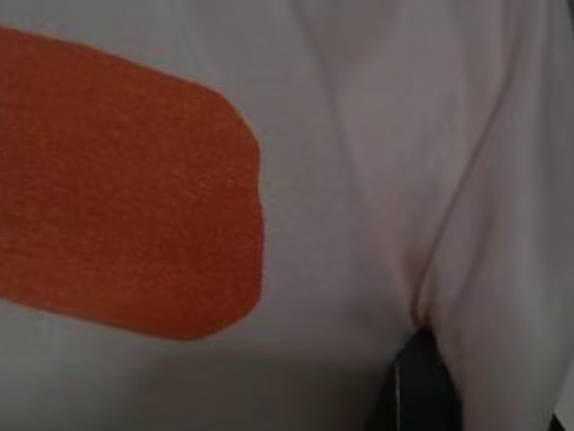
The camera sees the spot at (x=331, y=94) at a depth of eleven centimetres.
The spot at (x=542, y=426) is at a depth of seven centimetres.
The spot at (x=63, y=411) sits nine centimetres from the camera.
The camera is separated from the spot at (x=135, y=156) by ten centimetres.
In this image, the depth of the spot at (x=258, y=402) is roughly nine centimetres.
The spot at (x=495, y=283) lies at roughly eight centimetres from the camera.
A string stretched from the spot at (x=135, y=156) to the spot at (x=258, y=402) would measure four centimetres.
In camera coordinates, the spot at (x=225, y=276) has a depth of ten centimetres.
